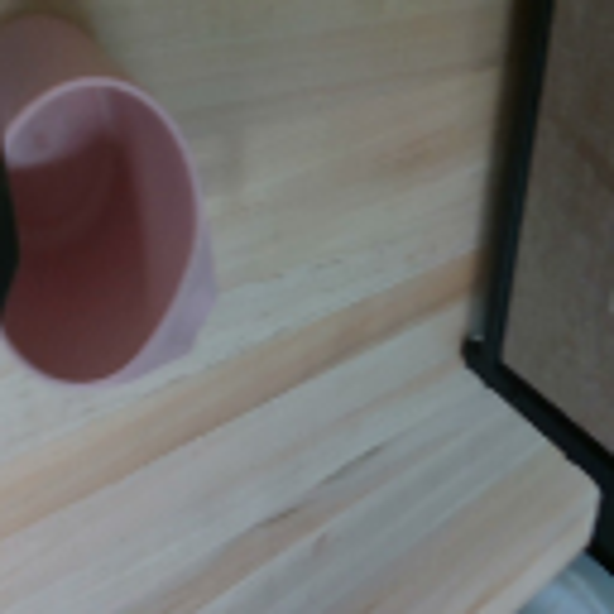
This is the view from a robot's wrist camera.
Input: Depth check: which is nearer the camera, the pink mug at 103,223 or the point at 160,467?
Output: the pink mug at 103,223
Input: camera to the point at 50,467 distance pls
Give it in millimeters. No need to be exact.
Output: 328 mm
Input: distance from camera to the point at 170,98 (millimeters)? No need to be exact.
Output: 309 mm
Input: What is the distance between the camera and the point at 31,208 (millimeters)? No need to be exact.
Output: 291 mm
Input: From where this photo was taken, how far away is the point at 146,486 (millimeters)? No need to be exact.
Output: 370 mm
